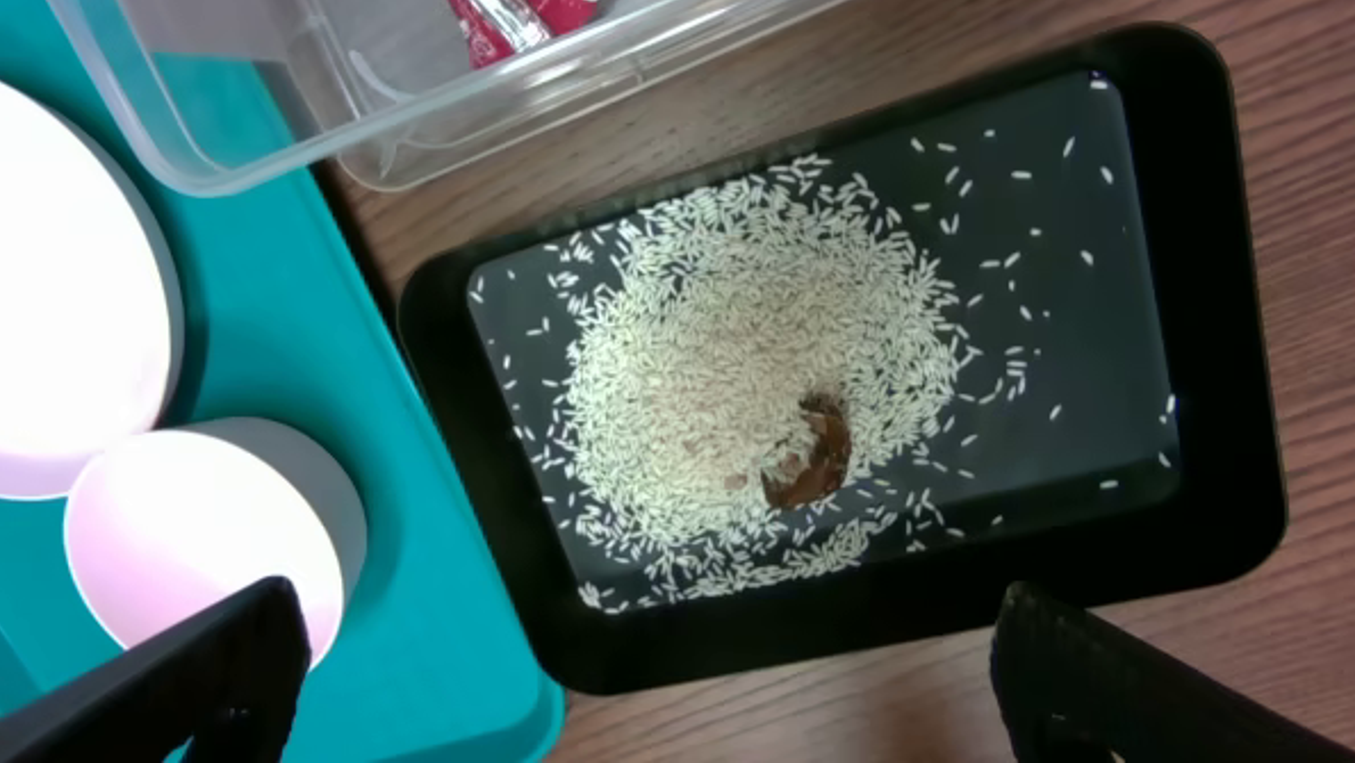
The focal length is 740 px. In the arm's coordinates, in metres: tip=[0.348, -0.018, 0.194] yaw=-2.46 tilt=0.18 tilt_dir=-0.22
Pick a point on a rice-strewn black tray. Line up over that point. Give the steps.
Rice-strewn black tray: pixel (1114, 499)
Where the gripper would land: (706, 296)
Error right in the image ≈ 0.162 m
Error up in the image ≈ -0.077 m
Image right, in the arm's axes = (cos(yaw), sin(yaw)) = (cos(-2.46), sin(-2.46)) = (-0.777, -0.630)
Image up, in the arm's axes = (-sin(yaw), cos(yaw)) = (0.630, -0.777)
Move = error right × image right + error up × image up = 0.162 × (-0.777, -0.630) + (-0.077) × (0.630, -0.777) = (-0.174, -0.042) m
New position = tip + move = (0.348, -0.018) + (-0.174, -0.042) = (0.174, -0.060) m
Length of the move = √((-0.174)² + (-0.042)²) = 0.179 m
Lined up before the move (within 0.02 m)? 0.179 ≥ 0.02, so no
